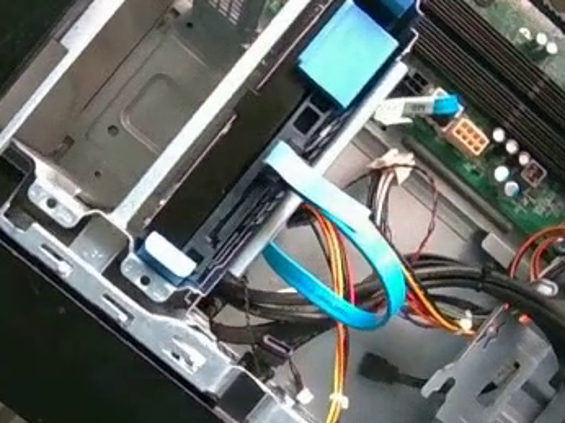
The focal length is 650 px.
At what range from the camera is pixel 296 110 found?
0.20m

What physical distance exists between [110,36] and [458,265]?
193 mm

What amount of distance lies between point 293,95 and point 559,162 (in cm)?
21.0

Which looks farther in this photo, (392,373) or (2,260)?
(392,373)

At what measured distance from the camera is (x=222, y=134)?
200 mm

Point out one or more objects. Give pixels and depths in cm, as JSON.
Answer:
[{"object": "blue-railed grey disk", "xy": [260, 169], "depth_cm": 19.8}]

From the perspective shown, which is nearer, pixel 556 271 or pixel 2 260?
pixel 2 260

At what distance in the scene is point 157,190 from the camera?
19.7 centimetres

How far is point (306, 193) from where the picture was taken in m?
0.19

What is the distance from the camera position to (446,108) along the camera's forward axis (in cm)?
30.6

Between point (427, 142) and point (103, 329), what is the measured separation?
0.23 m

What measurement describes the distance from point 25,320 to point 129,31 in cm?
18.2

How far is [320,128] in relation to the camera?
0.21 metres

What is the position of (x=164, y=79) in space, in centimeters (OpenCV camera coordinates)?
(-6.4, -7.0, 34.6)

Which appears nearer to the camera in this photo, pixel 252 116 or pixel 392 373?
pixel 252 116

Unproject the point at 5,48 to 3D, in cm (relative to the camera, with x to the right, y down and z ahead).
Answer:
(-7.4, -4.4, 17.0)

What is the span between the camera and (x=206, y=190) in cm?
19.9

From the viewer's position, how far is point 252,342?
0.28m
